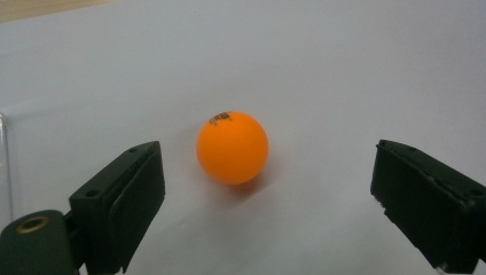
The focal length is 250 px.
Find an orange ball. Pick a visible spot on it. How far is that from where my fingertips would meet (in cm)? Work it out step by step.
Where the fingertips would meet: at (264, 154), depth ≈ 11.4 cm
Orange ball: at (232, 146), depth ≈ 12.4 cm
Forward = object depth − fingertip depth = 12.4 − 11.4 = 1.0 cm
Right of the fingertips ≈ -1.5 cm
Down from the fingertips ≈ -0.3 cm
Distance = √(forward² + right² + down²) = √(1.0² + (-1.5)² + (-0.3)²) = 1.8 cm
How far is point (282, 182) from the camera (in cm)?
15.3
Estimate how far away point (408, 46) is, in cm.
24.3
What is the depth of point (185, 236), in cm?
13.1
